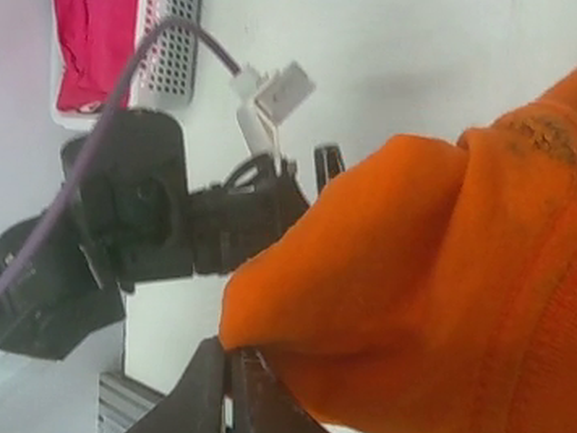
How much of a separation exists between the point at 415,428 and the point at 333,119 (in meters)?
0.507

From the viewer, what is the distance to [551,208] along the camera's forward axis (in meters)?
0.167

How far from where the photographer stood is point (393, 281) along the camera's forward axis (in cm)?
15.6

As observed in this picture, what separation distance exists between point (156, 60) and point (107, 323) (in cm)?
42.4

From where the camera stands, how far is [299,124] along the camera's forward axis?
0.682m

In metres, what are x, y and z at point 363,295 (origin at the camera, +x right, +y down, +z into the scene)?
(0.018, 0.019, 0.153)

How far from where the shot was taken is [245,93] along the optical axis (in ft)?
1.450

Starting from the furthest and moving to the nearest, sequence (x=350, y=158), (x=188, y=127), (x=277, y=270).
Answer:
(x=188, y=127), (x=350, y=158), (x=277, y=270)

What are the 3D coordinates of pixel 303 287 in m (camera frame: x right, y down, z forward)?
(0.003, 0.016, 0.145)

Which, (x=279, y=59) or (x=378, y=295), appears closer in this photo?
(x=378, y=295)

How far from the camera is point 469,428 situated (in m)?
0.166

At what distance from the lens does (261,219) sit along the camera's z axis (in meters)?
0.425

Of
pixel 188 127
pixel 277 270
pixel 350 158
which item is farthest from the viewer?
pixel 188 127

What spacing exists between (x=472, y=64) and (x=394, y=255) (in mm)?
424

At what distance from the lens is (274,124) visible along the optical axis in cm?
43.1

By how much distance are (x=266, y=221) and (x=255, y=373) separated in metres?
0.310

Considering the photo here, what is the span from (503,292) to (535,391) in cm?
2.9

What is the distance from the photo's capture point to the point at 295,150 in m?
0.686

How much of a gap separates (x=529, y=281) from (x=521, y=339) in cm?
1.5

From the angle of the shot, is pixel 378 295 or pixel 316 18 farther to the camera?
pixel 316 18

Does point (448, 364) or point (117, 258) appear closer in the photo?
point (448, 364)

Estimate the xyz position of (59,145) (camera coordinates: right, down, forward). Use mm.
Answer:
(-344, -107, 930)

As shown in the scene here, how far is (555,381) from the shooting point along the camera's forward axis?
0.170 metres
